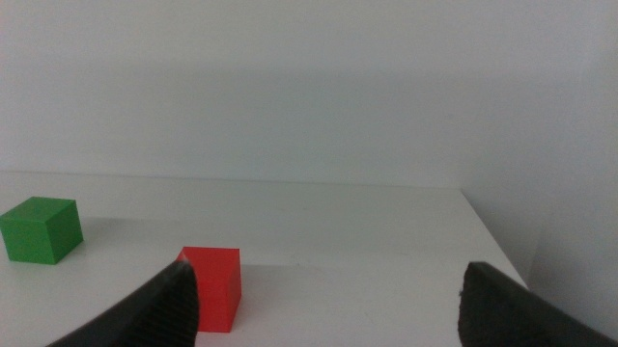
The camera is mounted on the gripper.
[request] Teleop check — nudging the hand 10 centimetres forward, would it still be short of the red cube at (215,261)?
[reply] Yes
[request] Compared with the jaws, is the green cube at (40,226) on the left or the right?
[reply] Left
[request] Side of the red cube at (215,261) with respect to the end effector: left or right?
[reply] Left
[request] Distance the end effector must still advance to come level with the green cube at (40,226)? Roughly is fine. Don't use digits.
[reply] Twenty-nine centimetres
